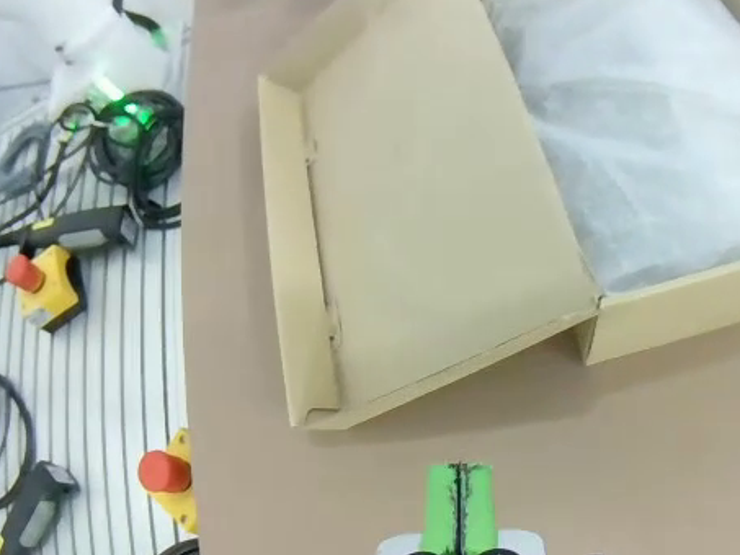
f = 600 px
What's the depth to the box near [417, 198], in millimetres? 383 millimetres
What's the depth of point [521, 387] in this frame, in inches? 14.8 inches
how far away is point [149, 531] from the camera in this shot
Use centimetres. 53.1 centimetres
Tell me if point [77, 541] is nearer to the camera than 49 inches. yes
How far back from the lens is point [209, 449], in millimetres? 437 millimetres
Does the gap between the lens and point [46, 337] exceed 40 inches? no
